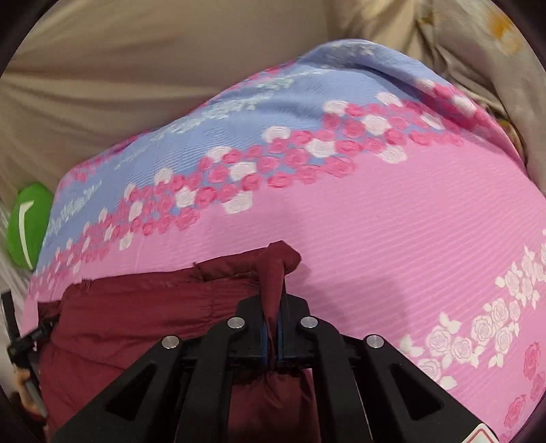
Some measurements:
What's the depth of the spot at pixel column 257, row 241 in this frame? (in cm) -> 16.5 centimetres.
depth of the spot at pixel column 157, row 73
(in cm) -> 31.5 centimetres.
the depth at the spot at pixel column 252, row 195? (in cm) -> 19.4 centimetres.
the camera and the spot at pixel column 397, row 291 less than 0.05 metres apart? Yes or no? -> No.
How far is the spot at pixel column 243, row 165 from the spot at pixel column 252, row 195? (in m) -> 0.051 metres.
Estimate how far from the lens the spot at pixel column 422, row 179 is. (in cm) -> 14.9 centimetres.
